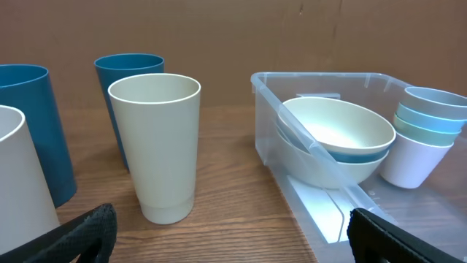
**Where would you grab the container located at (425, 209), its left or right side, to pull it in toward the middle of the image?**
left

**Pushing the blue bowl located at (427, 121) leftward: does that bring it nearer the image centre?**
yes

